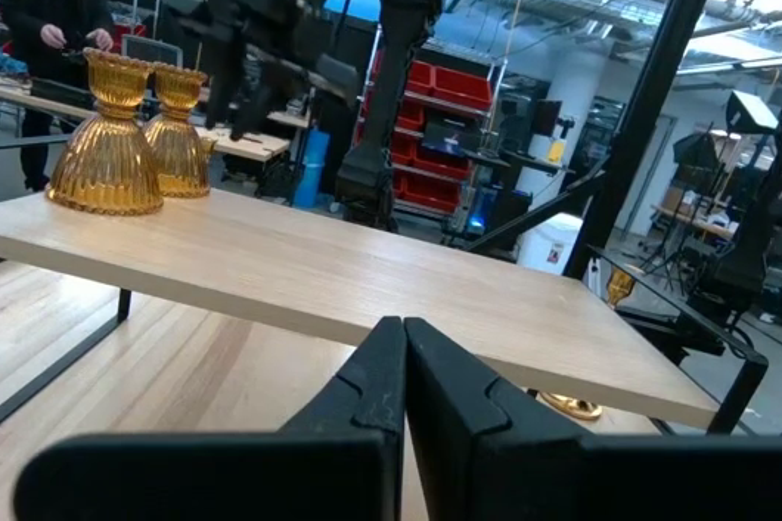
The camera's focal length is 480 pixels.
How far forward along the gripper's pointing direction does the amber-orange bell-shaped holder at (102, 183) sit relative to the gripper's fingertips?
~18.6 cm.
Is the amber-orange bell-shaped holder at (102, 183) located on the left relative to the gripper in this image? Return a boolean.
True
